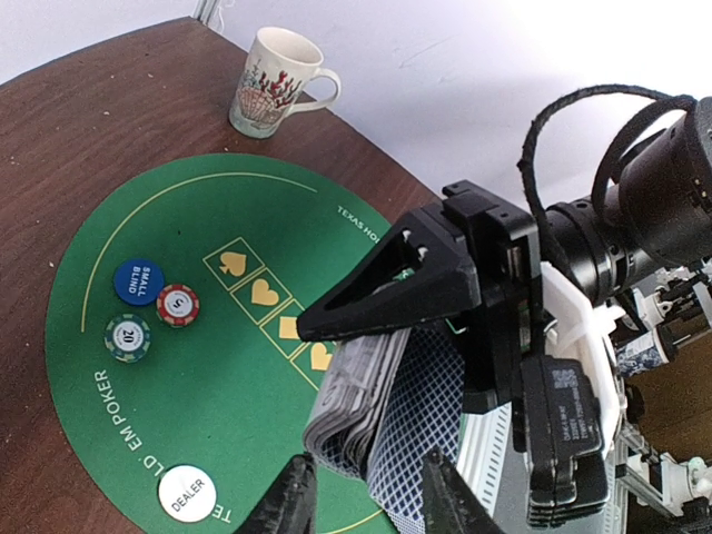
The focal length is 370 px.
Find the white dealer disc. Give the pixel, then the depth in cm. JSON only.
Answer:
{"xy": [186, 493], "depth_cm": 24.2}

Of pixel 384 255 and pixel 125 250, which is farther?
pixel 125 250

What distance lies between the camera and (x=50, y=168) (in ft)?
0.966

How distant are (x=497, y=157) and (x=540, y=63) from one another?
0.633ft

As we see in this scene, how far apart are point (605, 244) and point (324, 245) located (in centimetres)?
34.9

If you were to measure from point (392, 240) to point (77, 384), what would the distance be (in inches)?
10.80

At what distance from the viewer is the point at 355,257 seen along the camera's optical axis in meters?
0.476

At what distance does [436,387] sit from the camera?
0.154 metres

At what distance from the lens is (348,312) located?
0.152m

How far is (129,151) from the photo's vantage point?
36.2 centimetres

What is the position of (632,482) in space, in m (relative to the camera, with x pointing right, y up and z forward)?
(0.567, -0.434, 0.578)

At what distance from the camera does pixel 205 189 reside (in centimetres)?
39.7

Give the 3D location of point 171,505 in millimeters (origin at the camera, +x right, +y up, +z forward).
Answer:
(-153, -178, 230)

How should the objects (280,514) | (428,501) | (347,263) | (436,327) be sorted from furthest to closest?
(347,263) > (436,327) > (428,501) > (280,514)

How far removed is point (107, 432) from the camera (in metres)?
0.231

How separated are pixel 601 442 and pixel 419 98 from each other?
0.650 m

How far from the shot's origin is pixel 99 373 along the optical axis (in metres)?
0.249

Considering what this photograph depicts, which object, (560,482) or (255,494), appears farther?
(255,494)
